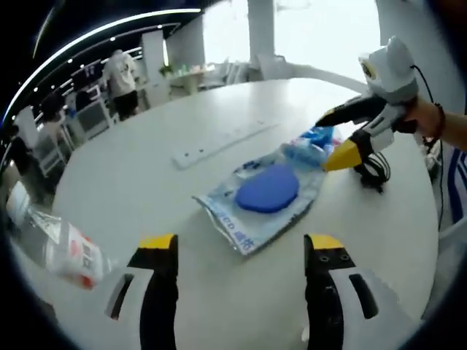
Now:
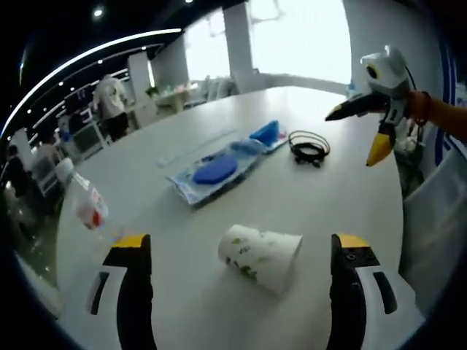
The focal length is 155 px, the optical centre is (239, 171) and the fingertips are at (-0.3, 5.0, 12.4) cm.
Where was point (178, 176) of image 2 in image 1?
[211, 193]
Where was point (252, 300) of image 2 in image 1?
out of view
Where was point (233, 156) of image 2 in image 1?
[290, 168]
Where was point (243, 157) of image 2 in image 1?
[302, 170]
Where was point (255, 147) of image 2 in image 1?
[316, 157]
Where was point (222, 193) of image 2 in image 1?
[285, 232]
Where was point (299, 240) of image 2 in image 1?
out of view
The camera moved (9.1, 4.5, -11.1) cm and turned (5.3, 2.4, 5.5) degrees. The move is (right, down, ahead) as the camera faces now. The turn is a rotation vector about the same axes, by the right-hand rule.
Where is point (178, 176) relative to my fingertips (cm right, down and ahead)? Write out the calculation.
Match in image 1: (211, 193)
Lens distortion: small
With the camera's turn undone = (211, 193) rotated by (-5.3, -2.4, -5.5) degrees = (207, 211)
Parallax in y = 211 - 176 = 35 px
Pixels from centre = 211 - 171 = 40 px
Depth = (focal length · move down - pixels from centre · move ahead) / parallax = (155 · 4.5 - 40 · (-11.1)) / 35 = (697.5 - (-444)) / 35 = 1141.5 / 35 = 32.6 cm
Right of the camera ≈ -13.6 cm
Down from the camera ≈ 1.2 cm
From the fingertips = (right, down, depth) - fingertips = (-13.6, 1.2, 32.6) - (-0.3, 5.0, 12.4) = (-13.3, -3.8, 20.2) cm
Between the fingers? no
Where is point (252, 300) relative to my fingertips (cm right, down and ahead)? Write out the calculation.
Match in image 1: out of view, so can't triangulate
Depth by eye ≈ 13.3 cm
Right of the camera ≈ 1.5 cm
Down from the camera ≈ 14.9 cm
From the fingertips = (right, down, depth) - fingertips = (1.5, 14.9, 13.3) - (-0.3, 5.0, 12.4) = (1.8, 9.9, 0.9) cm
Between the fingers? no
